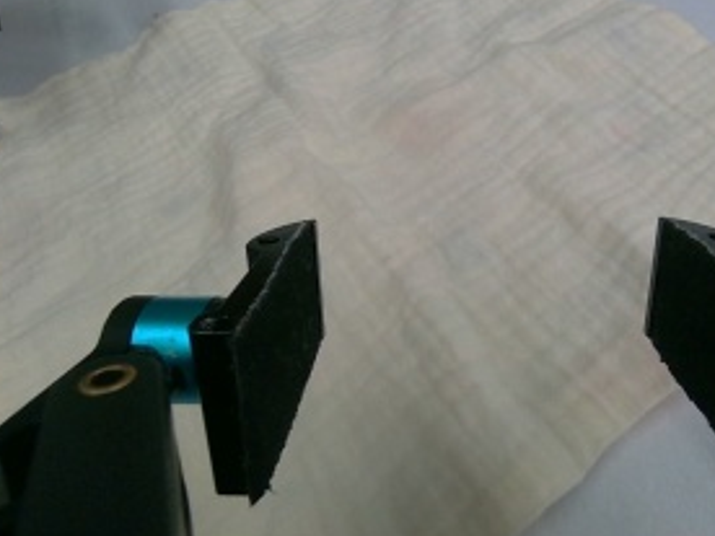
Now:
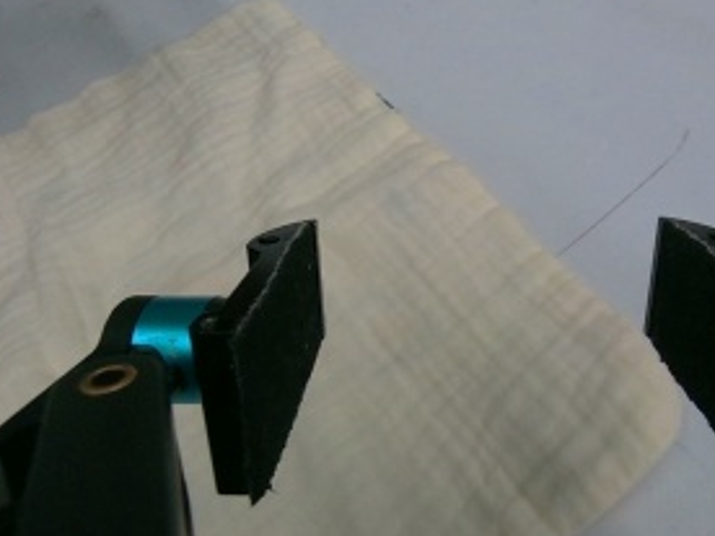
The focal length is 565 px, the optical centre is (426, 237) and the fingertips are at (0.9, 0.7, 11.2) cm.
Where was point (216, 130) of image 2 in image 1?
out of view
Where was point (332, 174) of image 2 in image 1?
[548, 22]
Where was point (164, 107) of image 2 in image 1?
out of view
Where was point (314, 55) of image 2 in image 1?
out of view
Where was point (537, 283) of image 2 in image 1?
out of view
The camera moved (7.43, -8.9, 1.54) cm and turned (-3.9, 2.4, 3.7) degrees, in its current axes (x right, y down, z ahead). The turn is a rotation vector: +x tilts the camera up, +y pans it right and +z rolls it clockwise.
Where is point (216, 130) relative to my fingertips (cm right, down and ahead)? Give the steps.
Same point in image 1: out of view, so can't triangulate
Depth by eye ≈ 25.3 cm
Right of the camera = (x − centre x) × depth / focal length = (216 − 426) × 25.3 / 565 = -9.4 cm
Down from the camera = (y − centre y) × depth / focal length = (130 − 237) × 25.3 / 565 = -4.8 cm
Offset = (right, down, depth) − fingertips = (-9.4, -4.8, 25.3) − (0.9, 0.7, 11.2) = (-10.3, -5.5, 14.1) cm
Between the fingers? no
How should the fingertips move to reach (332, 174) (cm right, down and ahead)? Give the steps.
Same point in image 1: (548, 22)
Lens distortion: small
With the camera's turn undone = (548, 22) rotated by (3.9, -2.4, -3.7) degrees = (511, -28)
Parallax in y = -28 − 174 = -202 px
Pixels from centre = -28 − 237 = -265 px
Depth = (focal length × move down − pixels from centre × move ahead) / parallax = (565 × (-8.9) − (-265) × 1.54) / (-202) = (-5028.5 − (-408.1)) / (-202) = -4620.4 / (-202) = 22.9 cm
Right of the camera = (x − centre x) × depth / focal length = (332 − 426) × 22.9 / 565 = -3.8 cm
Down from the camera = (y − centre y) × depth / focal length = (174 − 237) × 22.9 / 565 = -2.6 cm
Offset = (right, down, depth) − fingertips = (-3.8, -2.6, 22.9) − (0.9, 0.7, 11.2) = (-4.7, -3.3, 11.7) cm
Between the fingers? no
